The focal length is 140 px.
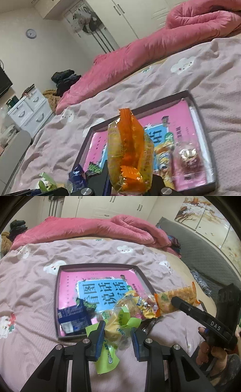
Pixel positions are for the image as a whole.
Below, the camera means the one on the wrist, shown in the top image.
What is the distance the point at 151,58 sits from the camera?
0.732 meters

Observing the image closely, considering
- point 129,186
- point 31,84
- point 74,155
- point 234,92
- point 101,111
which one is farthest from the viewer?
point 31,84

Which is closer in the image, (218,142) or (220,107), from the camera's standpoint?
(218,142)

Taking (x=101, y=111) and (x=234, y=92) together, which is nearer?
(x=234, y=92)

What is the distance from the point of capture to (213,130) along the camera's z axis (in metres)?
0.211

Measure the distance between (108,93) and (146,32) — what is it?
7.299ft

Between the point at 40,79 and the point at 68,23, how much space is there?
1.813 metres

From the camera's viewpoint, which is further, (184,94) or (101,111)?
(101,111)

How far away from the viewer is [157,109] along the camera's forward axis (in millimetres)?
347

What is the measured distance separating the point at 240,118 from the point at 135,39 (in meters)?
2.592

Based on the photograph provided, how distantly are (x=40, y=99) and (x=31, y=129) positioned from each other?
0.414 meters

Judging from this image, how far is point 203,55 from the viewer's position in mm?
398

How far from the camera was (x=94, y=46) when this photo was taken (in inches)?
131.98

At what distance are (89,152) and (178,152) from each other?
0.259 meters

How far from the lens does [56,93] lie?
1.900m

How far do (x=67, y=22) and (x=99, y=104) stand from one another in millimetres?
3341

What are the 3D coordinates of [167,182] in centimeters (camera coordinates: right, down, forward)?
(6.0, 10.5, 15.1)

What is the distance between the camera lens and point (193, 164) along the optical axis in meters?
0.160

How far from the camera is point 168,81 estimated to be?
1.346 ft

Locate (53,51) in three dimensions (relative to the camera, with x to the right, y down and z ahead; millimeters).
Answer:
(-1307, -979, 2523)

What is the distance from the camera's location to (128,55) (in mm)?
763

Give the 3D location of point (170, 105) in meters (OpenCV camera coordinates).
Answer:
(0.120, 0.017, 0.331)

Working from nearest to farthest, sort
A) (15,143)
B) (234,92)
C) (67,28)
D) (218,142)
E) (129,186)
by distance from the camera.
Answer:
(129,186) → (218,142) → (234,92) → (15,143) → (67,28)
